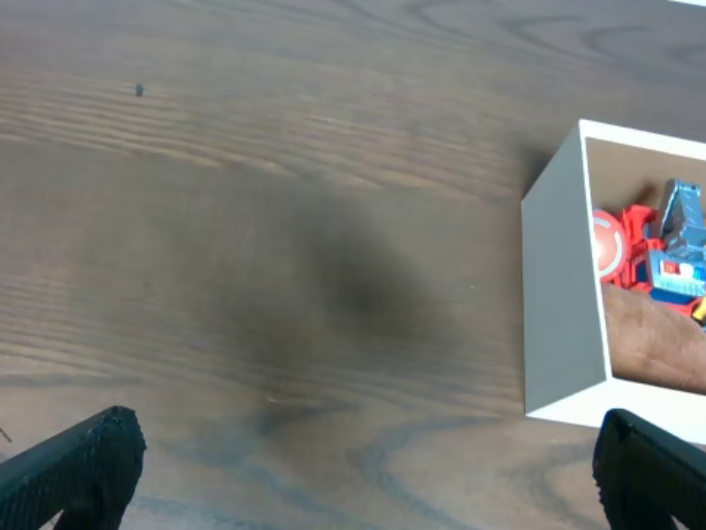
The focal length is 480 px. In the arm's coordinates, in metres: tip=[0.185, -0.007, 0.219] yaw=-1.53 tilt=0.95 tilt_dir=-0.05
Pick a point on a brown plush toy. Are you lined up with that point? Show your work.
Brown plush toy: at (665, 353)
Where the gripper would land, going straight down: (311, 492)
Gap right in the image ≈ 0.209 m
Gap up in the image ≈ 0.075 m
Image right, in the arm's axes = (cos(yaw), sin(yaw)) = (cos(-1.53), sin(-1.53)) = (0.041, -0.999)
Image up, in the arm's axes = (-sin(yaw), cos(yaw)) = (0.999, 0.041)
Move = gap right · image right + gap up · image up = 0.209 · (0.041, -0.999) + 0.075 · (0.999, 0.041) = (0.083, -0.206) m
Goal = tip + move = (0.185, -0.007) + (0.083, -0.206) = (0.268, -0.213) m
Distance to move = √(0.083² + (-0.206)²) = 0.222 m
Lined up (within 0.02 m)? 0.222 ≥ 0.02, so no
